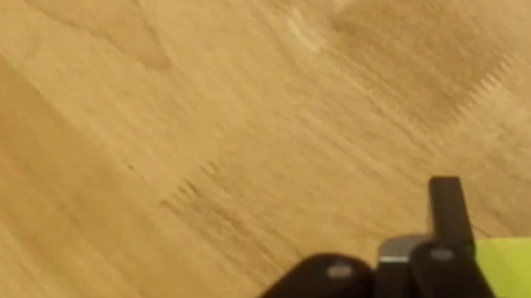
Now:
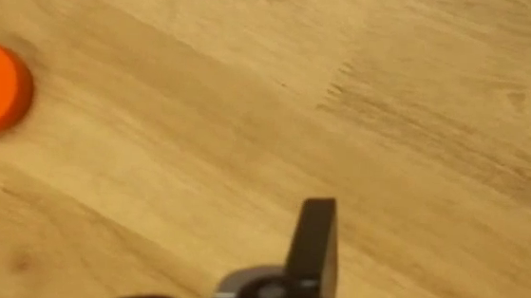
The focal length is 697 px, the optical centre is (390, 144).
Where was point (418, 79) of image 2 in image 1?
[286, 202]
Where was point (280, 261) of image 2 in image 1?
out of view
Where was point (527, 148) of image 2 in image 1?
out of view
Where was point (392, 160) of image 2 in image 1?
[227, 290]
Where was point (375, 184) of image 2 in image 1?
out of view
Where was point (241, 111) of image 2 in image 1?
[72, 183]
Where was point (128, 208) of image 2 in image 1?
out of view
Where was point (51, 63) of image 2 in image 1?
out of view
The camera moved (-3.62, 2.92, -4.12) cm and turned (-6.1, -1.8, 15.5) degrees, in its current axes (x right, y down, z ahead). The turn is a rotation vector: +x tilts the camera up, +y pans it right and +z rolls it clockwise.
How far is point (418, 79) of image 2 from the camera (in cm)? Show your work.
In image 1: (286, 202)
Lens distortion: small
Corrected for the turn = (286, 202) rotated by (6.1, 1.8, -15.5) degrees = (318, 151)
Parallax in x = 318 - 418 = -100 px
Pixels from centre = 318 - 390 = -72 px
Depth = (focal length × move right - pixels from centre × move ahead) / parallax = (697 × (-3.62) - (-72) × (-4.12)) / (-100) = (-2523.14 - 296.64) / (-100) = -2819.78 / (-100) = 28.2 cm
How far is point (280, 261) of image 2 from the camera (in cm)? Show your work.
In image 1: out of view, so can't triangulate
Depth ≈ 27.7 cm
